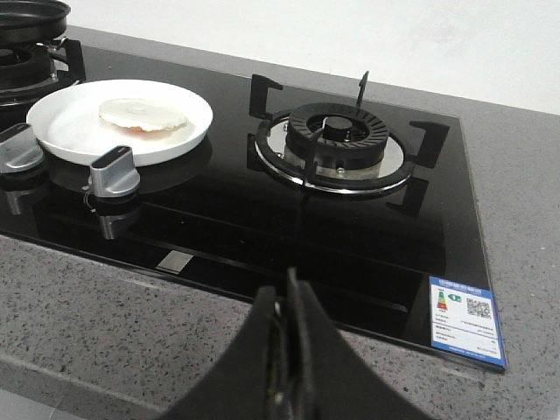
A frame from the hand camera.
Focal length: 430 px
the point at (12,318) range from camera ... 27.5 centimetres.
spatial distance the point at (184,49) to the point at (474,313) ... 63.3 centimetres.
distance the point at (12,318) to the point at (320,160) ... 29.0 centimetres.
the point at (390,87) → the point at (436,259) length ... 42.1 centimetres.
